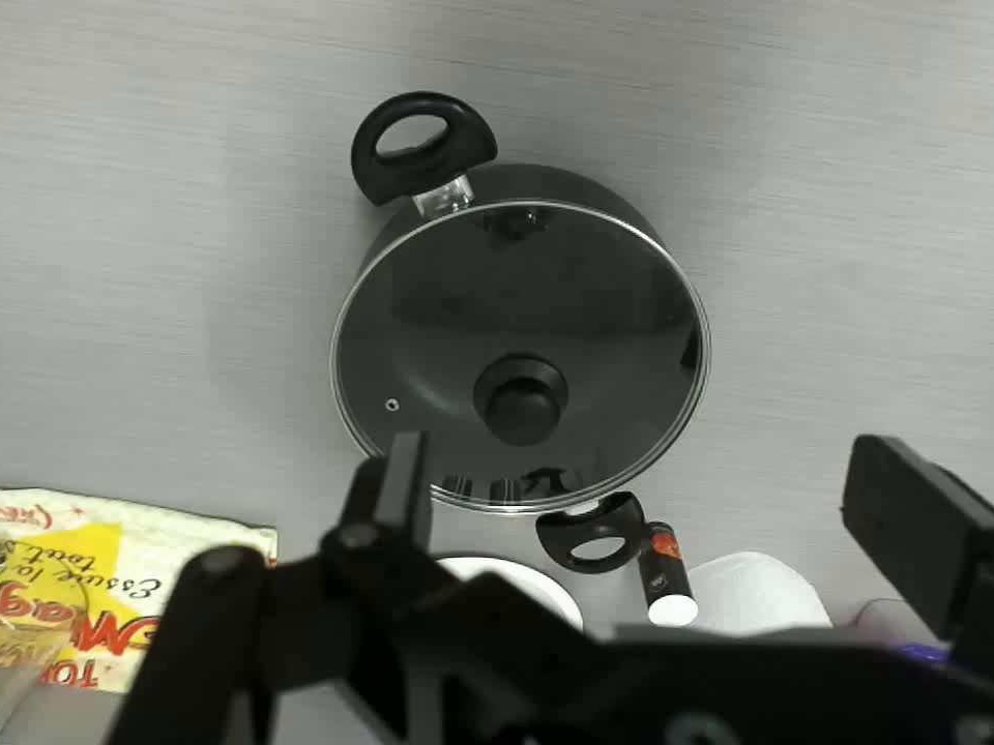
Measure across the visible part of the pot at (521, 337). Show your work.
Physical size ≈ 24.2 cm
Edges: (366, 256), (684, 424)
Size in the image = √((684 − 366)² + (424 − 256)²) = 360 px
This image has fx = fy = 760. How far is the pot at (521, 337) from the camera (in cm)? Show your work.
Distance = focal length × physical size / size in the image = 760 × 24.2 / 360 = 51.1 cm
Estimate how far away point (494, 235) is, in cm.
45.8
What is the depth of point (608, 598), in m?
0.782
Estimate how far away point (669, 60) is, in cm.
50.0
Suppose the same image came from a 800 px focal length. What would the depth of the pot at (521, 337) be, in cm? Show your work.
Distance = focal length × physical size / size in the image = 800 × 24.2 / 360 = 53.8 cm
